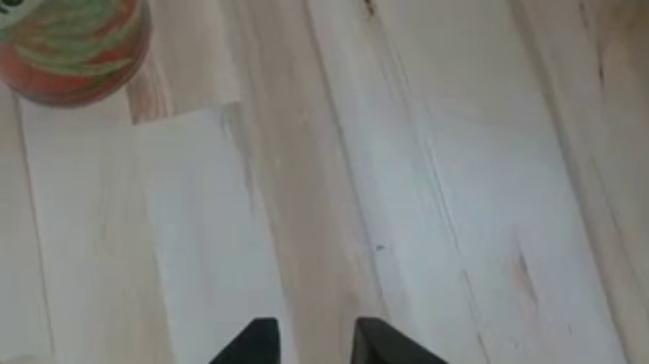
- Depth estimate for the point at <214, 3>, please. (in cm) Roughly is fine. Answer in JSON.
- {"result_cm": 27}
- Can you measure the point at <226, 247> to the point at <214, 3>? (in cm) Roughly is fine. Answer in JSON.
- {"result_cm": 10}
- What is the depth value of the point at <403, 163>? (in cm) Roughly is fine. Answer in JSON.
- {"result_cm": 25}
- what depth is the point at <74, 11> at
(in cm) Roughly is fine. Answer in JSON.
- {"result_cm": 21}
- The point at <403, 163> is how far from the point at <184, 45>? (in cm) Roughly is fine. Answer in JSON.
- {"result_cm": 10}
